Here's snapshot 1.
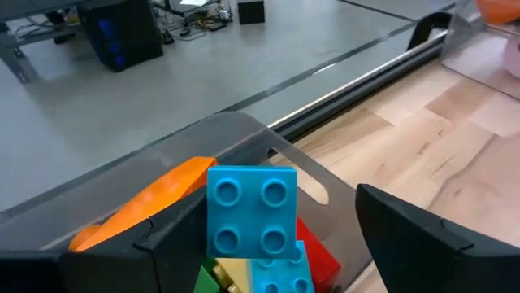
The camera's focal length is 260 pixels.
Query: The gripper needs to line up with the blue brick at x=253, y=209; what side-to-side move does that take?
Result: Left 13 mm
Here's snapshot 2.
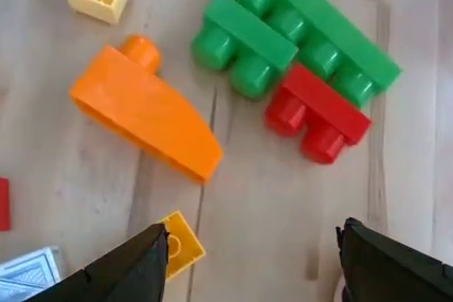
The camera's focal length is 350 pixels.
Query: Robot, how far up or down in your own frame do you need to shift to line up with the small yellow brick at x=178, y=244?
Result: Down 50 mm
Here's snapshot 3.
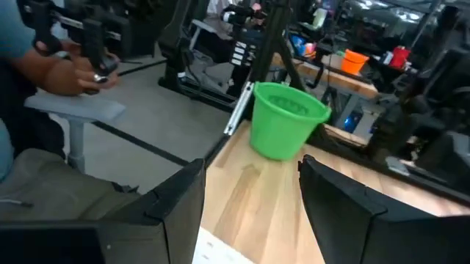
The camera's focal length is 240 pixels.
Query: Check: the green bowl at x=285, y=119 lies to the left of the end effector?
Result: No
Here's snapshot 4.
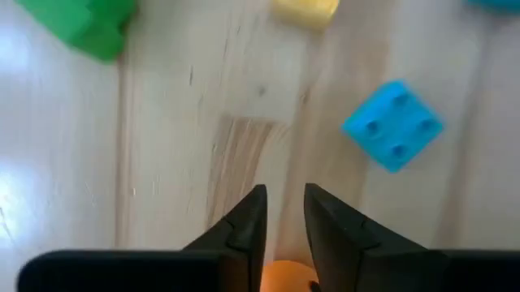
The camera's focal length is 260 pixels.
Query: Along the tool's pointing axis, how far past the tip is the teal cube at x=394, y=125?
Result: 21 mm
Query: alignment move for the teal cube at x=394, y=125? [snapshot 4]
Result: Right 51 mm, up 24 mm
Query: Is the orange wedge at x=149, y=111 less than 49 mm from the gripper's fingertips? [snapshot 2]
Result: No
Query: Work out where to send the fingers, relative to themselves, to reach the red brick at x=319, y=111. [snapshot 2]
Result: Right 48 mm, up 21 mm, forward 125 mm
